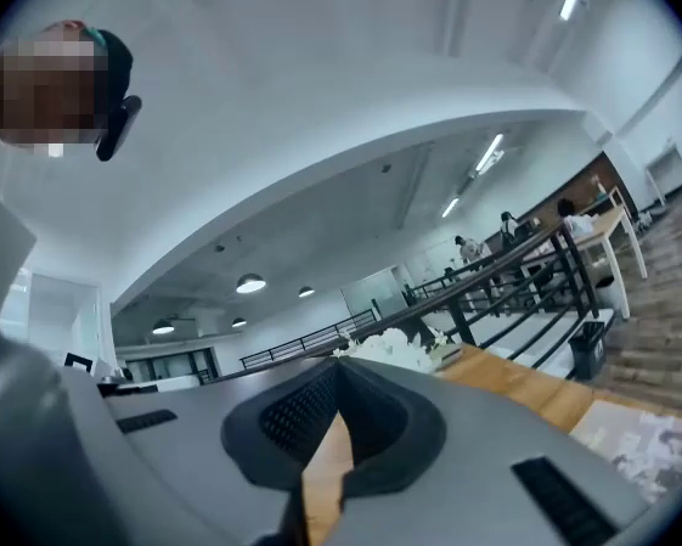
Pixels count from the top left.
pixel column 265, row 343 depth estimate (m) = 5.95
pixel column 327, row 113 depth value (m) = 1.33
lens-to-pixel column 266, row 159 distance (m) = 1.30
